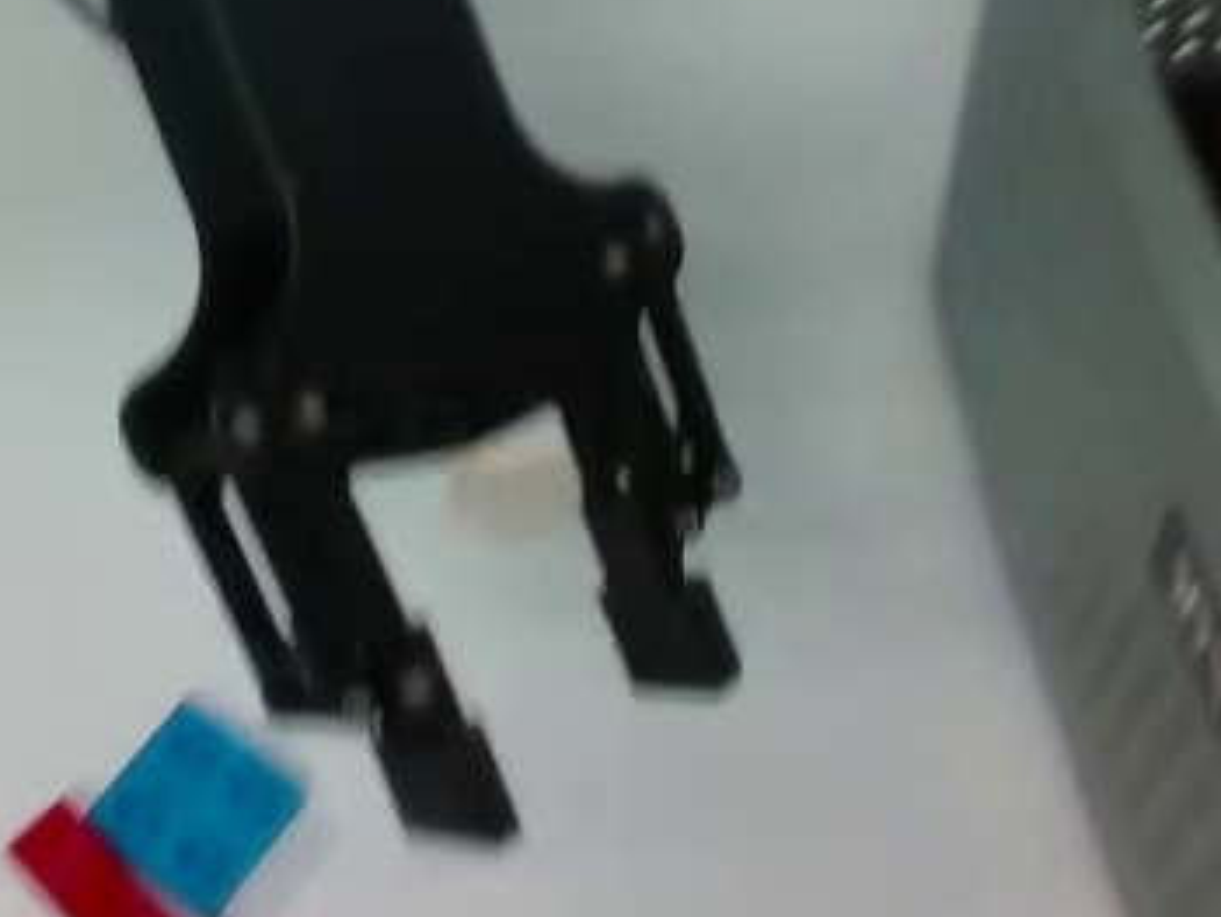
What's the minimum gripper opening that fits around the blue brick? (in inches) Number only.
1.3
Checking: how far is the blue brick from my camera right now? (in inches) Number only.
16.2
